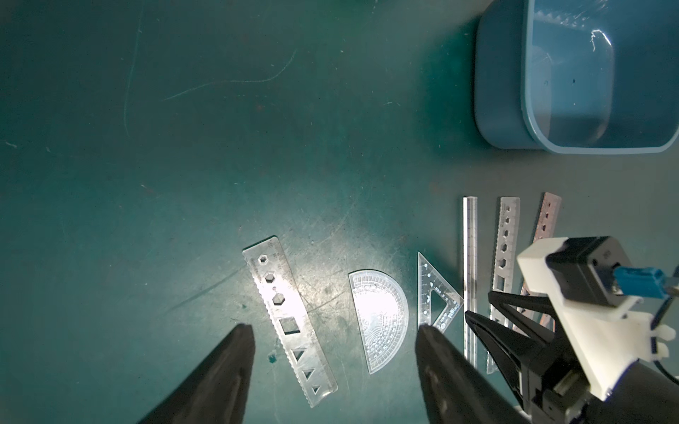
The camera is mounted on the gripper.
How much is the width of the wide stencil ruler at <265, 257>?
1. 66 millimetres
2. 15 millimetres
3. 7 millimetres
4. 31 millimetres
4
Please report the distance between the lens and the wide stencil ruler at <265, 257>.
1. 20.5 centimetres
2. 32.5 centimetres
1
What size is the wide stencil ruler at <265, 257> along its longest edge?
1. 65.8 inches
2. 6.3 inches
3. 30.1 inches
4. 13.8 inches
2
